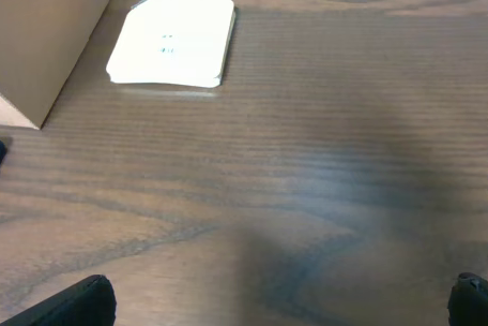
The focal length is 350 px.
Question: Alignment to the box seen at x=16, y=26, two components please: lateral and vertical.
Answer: Needs 15.0 centimetres to the left and 6.6 centimetres up to point at the box seen at x=16, y=26.

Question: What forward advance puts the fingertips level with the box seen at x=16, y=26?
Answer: About 14.0 centimetres along the axis.

